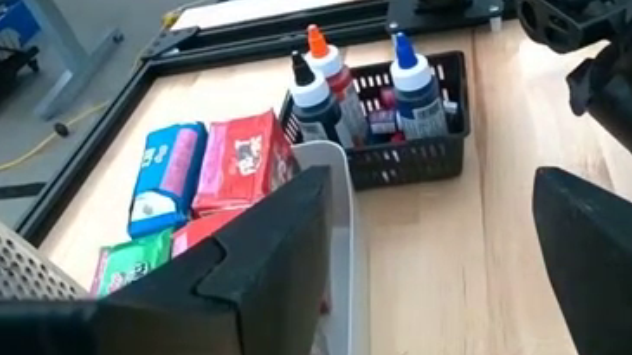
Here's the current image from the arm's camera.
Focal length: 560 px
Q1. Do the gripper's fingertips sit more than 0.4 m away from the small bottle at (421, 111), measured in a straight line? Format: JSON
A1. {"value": false}

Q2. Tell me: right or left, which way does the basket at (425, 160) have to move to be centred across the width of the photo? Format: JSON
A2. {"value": "left"}

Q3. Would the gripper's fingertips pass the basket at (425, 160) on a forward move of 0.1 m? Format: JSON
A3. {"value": false}

